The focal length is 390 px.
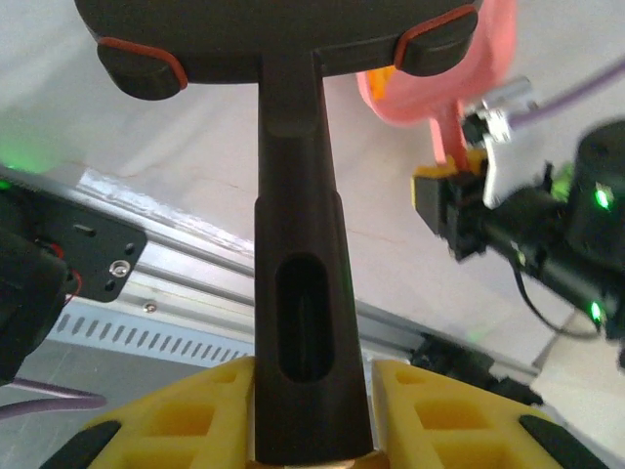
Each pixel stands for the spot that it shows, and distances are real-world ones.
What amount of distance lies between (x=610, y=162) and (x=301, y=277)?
0.181 m

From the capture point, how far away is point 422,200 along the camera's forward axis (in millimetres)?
340

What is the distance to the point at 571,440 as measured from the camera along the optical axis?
5.9 cm

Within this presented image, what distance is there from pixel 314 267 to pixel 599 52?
1.783 feet

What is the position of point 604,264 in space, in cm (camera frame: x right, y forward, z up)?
(17.3, 22.6, -1.8)

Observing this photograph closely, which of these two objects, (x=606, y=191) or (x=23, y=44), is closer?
(x=606, y=191)

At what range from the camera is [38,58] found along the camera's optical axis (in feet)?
0.768

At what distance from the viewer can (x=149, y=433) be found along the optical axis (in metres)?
0.063

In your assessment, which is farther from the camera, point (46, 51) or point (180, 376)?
point (180, 376)

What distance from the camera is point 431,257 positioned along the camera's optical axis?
476 millimetres

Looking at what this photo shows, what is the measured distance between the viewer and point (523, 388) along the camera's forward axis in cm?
50.0

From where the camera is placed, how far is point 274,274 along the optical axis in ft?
0.283

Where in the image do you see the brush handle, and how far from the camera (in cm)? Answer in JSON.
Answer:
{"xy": [298, 293], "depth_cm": 8.8}

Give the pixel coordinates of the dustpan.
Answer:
[439,78]

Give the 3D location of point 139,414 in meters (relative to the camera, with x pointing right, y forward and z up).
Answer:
(-0.030, 0.066, -0.031)

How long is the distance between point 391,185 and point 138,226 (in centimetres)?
24.4

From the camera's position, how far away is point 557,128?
0.477 m

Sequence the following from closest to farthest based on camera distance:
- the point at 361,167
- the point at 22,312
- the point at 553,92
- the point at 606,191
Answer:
the point at 22,312 → the point at 606,191 → the point at 361,167 → the point at 553,92
